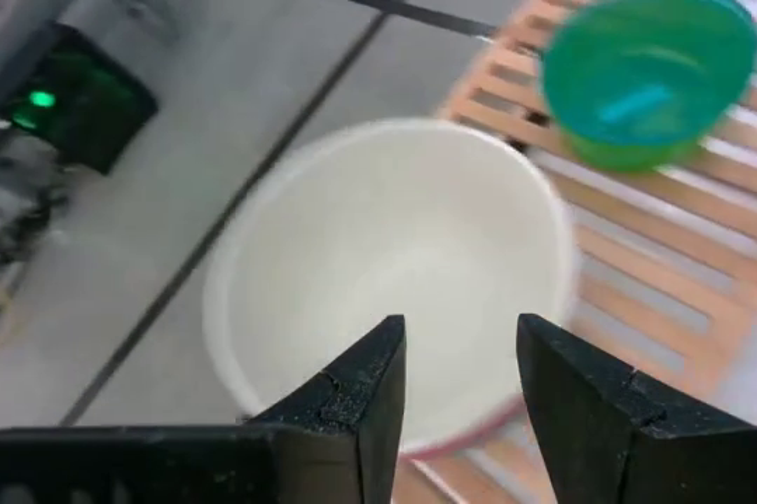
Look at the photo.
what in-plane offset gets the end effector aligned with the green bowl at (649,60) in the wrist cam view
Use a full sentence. Before approaching the green bowl, the arm must first move 14.7 centimetres right and 7.7 centimetres up.
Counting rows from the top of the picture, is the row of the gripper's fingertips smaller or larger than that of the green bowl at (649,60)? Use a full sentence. The row number is larger for the gripper's fingertips.
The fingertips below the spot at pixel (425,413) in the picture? No.
